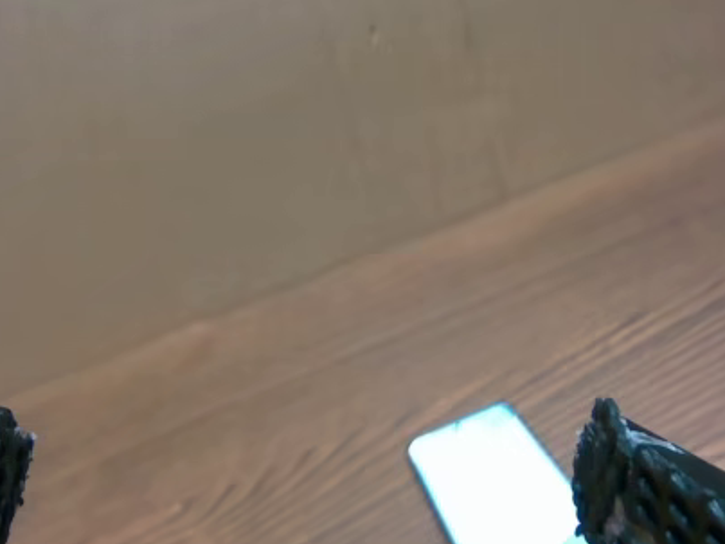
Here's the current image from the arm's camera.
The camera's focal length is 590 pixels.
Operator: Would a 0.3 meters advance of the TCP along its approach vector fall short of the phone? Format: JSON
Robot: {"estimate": false}
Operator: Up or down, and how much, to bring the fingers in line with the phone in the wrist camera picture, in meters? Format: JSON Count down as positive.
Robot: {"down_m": 0.213}
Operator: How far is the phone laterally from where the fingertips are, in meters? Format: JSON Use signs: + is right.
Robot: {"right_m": 0.110}
